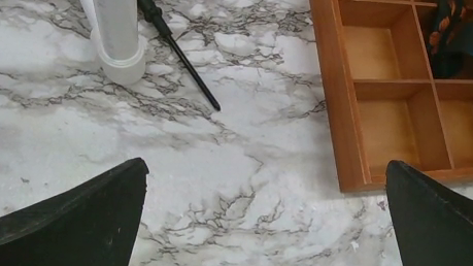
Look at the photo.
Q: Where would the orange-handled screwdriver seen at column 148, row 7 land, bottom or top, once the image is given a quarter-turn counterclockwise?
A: bottom
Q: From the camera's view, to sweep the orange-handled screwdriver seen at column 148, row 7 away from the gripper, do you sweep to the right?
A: no
